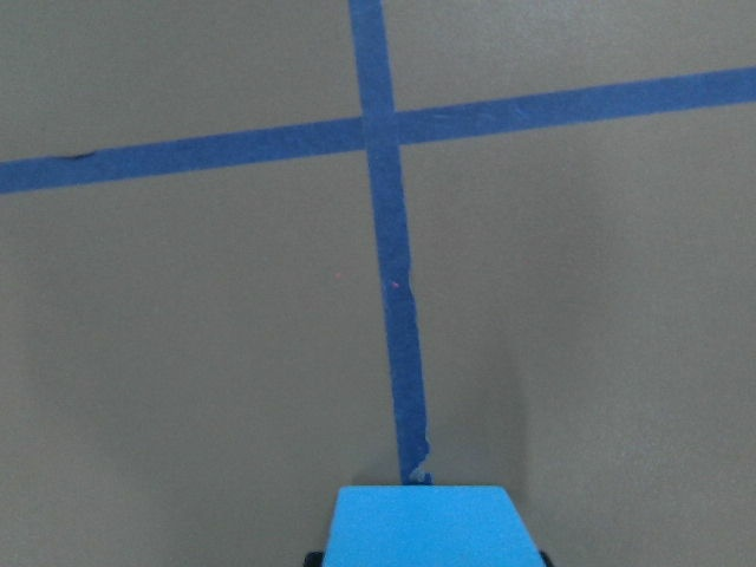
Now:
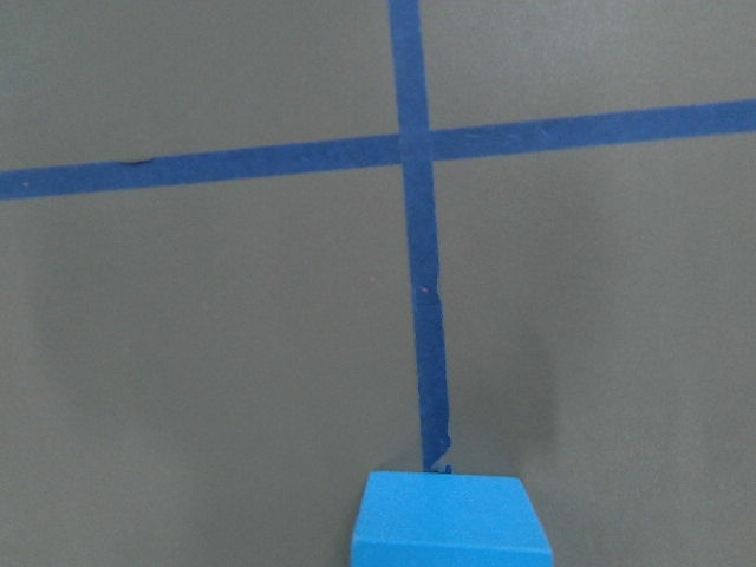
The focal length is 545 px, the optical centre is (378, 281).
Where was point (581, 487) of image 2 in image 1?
[572, 492]
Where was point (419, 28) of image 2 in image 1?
[380, 1]
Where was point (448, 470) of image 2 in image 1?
[427, 479]
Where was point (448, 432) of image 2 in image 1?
[426, 438]
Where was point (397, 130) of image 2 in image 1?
[360, 113]
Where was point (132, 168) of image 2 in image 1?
[72, 163]
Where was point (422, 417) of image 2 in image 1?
[398, 423]
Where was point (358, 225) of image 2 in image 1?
[321, 217]
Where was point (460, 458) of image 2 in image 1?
[440, 466]
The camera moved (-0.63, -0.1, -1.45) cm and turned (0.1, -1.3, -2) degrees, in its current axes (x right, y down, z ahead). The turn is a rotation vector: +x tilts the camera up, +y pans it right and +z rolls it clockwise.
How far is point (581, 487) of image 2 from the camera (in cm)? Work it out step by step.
Same point in image 1: (572, 492)
Lens distortion: small
Without the rotation = (572, 492) rotated by (-0.1, 1.3, 2) degrees = (579, 502)
Shift in y = 502 − 487 = 15 px
Pixels from centre = 502 − 281 = 221 px
Depth = (focal length × move down − pixels from centre × move ahead) ÷ shift = (545 × (-0.1) − 221 × (-1.45)) ÷ 15 = (-54.5 − (-320.45)) ÷ 15 = 265.95 ÷ 15 = 17.7 cm
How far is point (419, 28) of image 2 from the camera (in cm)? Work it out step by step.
Same point in image 1: (380, 1)
Lens distortion: small
Without the rotation = (380, 1) rotated by (-0.1, 1.3, 2) degrees = (402, 3)
Shift in y = 3 − 28 = -25 px
Pixels from centre = 3 − 281 = -278 px
Depth = (focal length × move down − pixels from centre × move ahead) ÷ shift = (545 × (-0.1) − (-278) × (-1.45)) ÷ (-25) = (-54.5 − 403.1) ÷ (-25) = -457.6 ÷ (-25) = 18.3 cm
